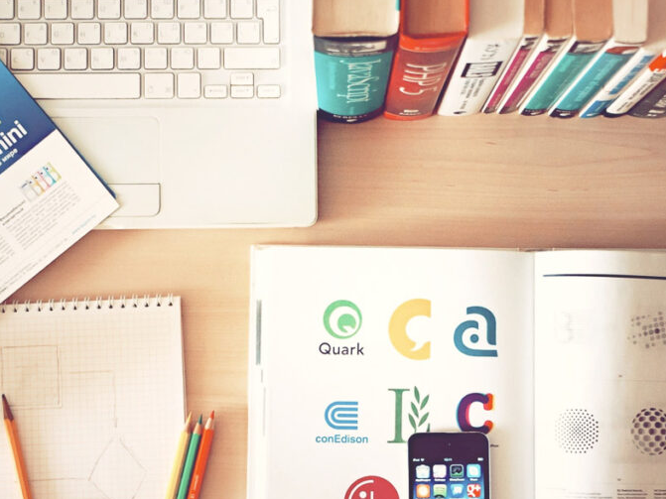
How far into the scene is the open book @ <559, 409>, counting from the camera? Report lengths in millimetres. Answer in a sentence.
In this image, the depth of the open book @ <559, 409> is roughly 781 millimetres.
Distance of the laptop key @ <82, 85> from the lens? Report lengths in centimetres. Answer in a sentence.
From where the picture was taken, the laptop key @ <82, 85> is about 77.3 centimetres away.
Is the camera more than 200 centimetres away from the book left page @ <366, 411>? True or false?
false
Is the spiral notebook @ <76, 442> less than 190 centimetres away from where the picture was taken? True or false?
true
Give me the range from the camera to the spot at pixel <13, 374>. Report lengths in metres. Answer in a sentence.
From the lens, the spot at pixel <13, 374> is about 0.787 metres away.
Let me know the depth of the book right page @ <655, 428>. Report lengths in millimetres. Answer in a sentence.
The book right page @ <655, 428> has a depth from the camera of 786 millimetres.
